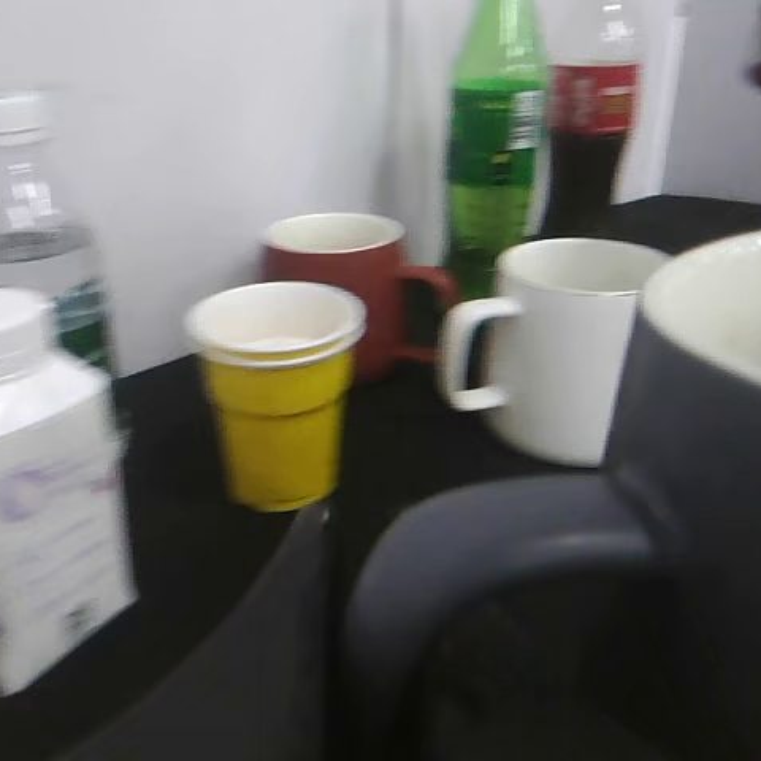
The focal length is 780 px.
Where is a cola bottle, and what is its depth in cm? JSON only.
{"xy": [595, 51], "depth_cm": 52.7}
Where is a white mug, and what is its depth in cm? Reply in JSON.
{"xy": [563, 308], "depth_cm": 33.6}
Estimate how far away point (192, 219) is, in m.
0.47
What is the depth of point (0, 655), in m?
0.24
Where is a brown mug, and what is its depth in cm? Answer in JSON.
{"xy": [352, 252], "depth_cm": 40.7}
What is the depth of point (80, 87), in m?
0.40
